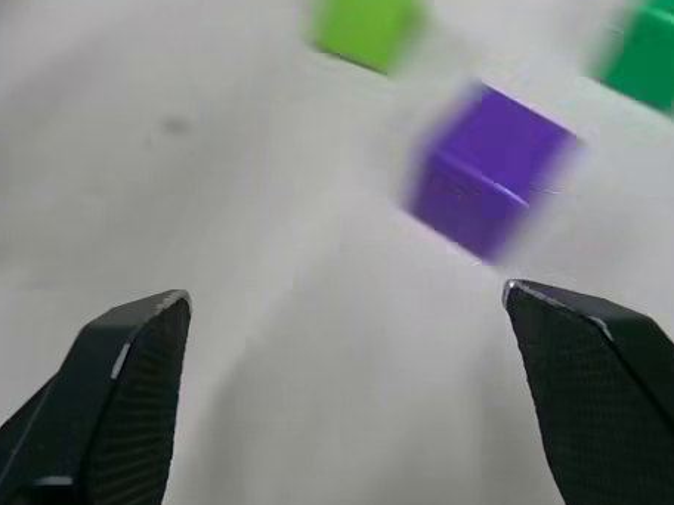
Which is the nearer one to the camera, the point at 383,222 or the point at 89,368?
the point at 89,368

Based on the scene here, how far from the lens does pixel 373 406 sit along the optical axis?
0.439 feet

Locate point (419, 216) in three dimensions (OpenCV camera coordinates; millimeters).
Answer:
(22, -10, 163)

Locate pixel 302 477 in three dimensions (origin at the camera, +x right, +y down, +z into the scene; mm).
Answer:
(-8, 48, 123)

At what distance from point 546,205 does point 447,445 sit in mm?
78

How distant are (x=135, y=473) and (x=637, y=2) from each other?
18.8 centimetres

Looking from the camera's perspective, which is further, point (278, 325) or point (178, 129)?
point (178, 129)

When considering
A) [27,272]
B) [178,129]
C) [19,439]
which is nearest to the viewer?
[19,439]

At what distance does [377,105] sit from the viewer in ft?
0.617

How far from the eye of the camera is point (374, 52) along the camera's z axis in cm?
19.0

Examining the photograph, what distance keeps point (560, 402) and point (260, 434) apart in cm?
6.8

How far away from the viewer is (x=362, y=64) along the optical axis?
196 mm

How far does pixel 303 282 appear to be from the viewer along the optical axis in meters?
0.153

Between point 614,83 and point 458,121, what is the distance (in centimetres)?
7.6

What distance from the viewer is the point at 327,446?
12.8 centimetres

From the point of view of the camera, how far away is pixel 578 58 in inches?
8.00

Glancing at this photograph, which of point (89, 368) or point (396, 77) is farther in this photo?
point (396, 77)

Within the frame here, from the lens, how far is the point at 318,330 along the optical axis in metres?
0.146

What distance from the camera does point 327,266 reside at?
0.512 feet

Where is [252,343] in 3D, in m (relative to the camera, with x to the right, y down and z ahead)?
(-0.021, 0.023, 0.143)

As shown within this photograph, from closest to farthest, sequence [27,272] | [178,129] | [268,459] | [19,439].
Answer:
[19,439]
[268,459]
[27,272]
[178,129]

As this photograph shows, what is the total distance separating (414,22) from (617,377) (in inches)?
5.94

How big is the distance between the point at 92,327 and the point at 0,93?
0.152 metres
